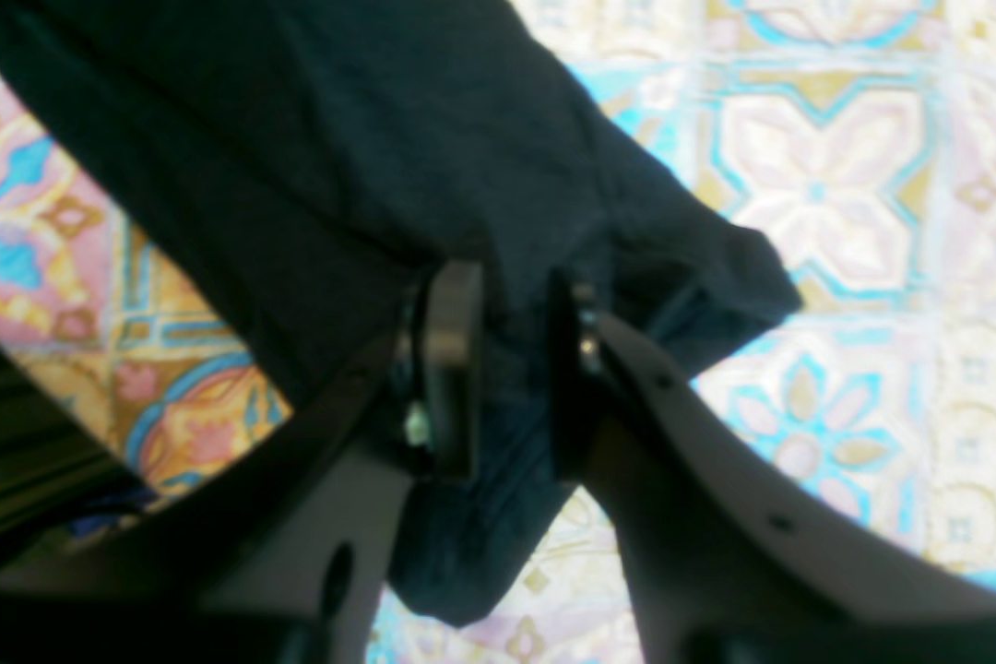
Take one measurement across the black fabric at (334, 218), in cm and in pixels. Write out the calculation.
Physical size ~ 12.9 cm
Edges: (217, 309), (550, 54)
Size in pixels = sqrt((550 - 217)**2 + (309 - 54)**2) = 419 px
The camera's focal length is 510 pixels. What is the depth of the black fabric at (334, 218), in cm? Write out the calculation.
Distance from the camera = focal length * physical size / size in pixels = 510 * 12.9 / 419 = 15.7 cm
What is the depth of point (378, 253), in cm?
14.7
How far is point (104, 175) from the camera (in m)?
0.159
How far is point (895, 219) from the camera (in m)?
0.171
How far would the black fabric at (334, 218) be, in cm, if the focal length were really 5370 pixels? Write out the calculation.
Distance from the camera = focal length * physical size / size in pixels = 5370 * 12.9 / 419 = 165.3 cm
